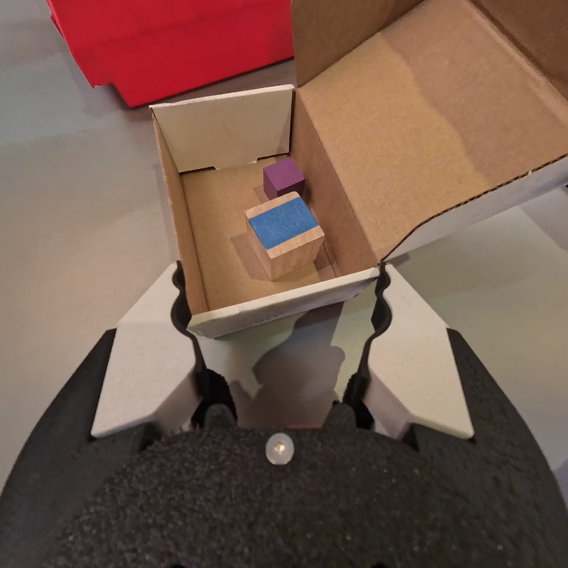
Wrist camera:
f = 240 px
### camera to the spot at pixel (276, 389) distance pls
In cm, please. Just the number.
15.6

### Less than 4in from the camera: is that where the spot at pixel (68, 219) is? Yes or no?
no

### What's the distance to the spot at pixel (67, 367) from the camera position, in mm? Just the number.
154

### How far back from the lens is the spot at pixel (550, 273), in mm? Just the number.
194

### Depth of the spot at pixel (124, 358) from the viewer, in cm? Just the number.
7.3

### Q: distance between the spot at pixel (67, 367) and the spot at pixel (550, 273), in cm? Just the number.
36.4

